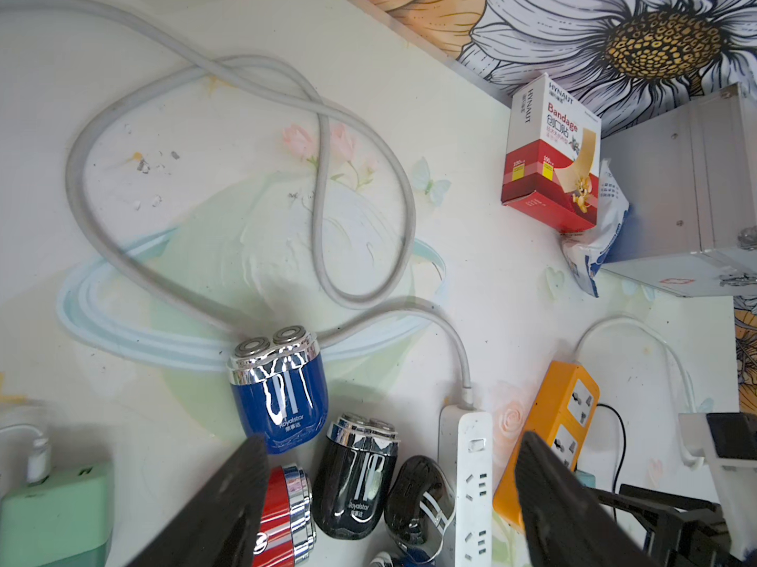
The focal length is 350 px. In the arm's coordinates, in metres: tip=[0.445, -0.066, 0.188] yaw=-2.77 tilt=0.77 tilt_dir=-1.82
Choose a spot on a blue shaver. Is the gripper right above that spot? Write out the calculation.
Blue shaver: at (279, 391)
Where the gripper would land: (285, 372)
Error right in the picture ~ -0.002 m
Error up in the picture ~ -0.011 m
Picture right, in the arm's axes = (cos(yaw), sin(yaw)) = (cos(-2.77), sin(-2.77)) = (-0.932, -0.363)
Picture up, in the arm's axes = (-sin(yaw), cos(yaw)) = (0.363, -0.932)
Move = error right * picture right + error up * picture up = -0.002 * (-0.932, -0.363) + (-0.011) * (0.363, -0.932) = (-0.002, 0.011) m
Goal = tip + move = (0.445, -0.066) + (-0.002, 0.011) = (0.443, -0.055) m
Length of the move = sqrt((-0.002)**2 + 0.011**2) = 0.011 m
Lined up (within 0.02 m)? 0.011 < 0.02, so yes
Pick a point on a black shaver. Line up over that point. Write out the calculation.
Black shaver: at (356, 484)
Where the gripper would land: (285, 372)
Error right in the picture ~ 0.052 m
Error up in the picture ~ -0.075 m
Picture right, in the arm's axes = (cos(yaw), sin(yaw)) = (cos(-2.77), sin(-2.77)) = (-0.932, -0.363)
Picture up, in the arm's axes = (-sin(yaw), cos(yaw)) = (0.363, -0.932)
Move = error right * picture right + error up * picture up = 0.052 * (-0.932, -0.363) + (-0.075) * (0.363, -0.932) = (-0.076, 0.051) m
Goal = tip + move = (0.445, -0.066) + (-0.076, 0.051) = (0.369, -0.015) m
Length of the move = sqrt((-0.076)**2 + 0.051**2) = 0.092 m
Lined up already (within 0.02 m)? 0.092 >= 0.02, so no
